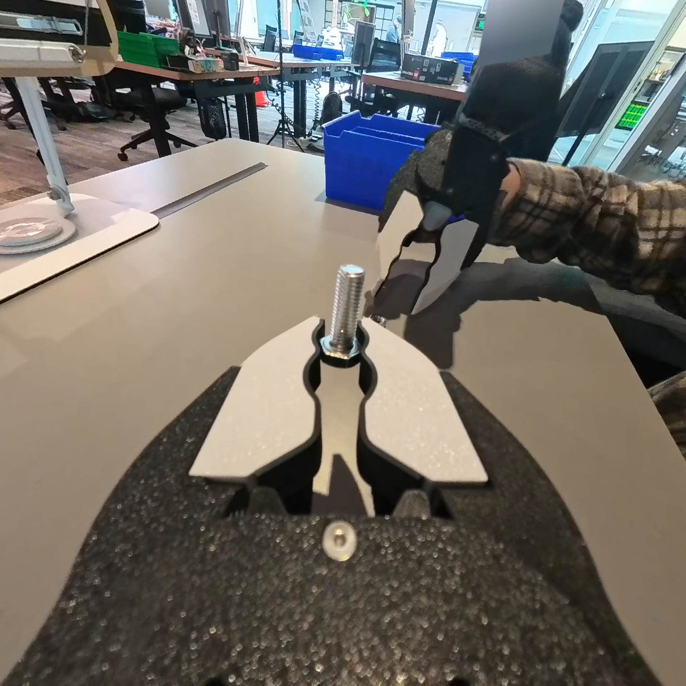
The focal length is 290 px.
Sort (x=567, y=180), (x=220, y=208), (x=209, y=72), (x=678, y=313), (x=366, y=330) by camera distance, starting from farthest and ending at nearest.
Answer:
(x=209, y=72) → (x=220, y=208) → (x=678, y=313) → (x=567, y=180) → (x=366, y=330)

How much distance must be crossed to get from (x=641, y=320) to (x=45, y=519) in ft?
2.12

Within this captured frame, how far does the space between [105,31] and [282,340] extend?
435mm

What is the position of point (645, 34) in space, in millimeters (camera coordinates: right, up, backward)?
(3562, 3633, -3389)

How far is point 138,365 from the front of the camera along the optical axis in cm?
22.4

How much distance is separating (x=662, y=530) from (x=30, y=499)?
0.37 meters

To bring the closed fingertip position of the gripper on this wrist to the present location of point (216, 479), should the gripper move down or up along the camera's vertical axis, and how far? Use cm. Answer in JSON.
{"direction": "down", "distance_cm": 3.9}

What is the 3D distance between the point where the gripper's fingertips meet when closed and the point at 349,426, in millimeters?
95

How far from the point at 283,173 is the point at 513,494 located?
2.148ft

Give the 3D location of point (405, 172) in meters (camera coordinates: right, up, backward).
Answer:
(0.054, 0.146, -0.247)

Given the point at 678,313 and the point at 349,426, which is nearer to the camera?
the point at 349,426

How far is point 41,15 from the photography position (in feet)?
0.83

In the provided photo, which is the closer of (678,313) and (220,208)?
(678,313)

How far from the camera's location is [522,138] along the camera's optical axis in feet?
4.74

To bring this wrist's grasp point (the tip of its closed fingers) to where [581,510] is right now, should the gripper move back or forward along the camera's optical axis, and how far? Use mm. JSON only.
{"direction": "forward", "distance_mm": 41}

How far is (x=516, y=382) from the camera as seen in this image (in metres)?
0.26

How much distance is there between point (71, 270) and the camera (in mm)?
295

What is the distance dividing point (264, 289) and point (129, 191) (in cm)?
32.3

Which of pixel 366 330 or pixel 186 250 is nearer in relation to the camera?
pixel 366 330

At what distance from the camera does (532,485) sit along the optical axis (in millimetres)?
63

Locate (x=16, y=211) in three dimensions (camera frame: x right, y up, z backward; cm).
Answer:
(-39.7, 16.0, -35.0)

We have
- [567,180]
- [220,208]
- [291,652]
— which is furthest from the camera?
[220,208]

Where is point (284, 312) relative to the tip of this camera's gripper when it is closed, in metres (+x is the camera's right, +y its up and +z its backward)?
(-0.058, 0.021, -0.143)

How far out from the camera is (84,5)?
0.28 metres

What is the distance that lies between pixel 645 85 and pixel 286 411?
549.2cm

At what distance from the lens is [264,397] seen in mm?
83

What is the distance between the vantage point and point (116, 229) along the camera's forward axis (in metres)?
0.35
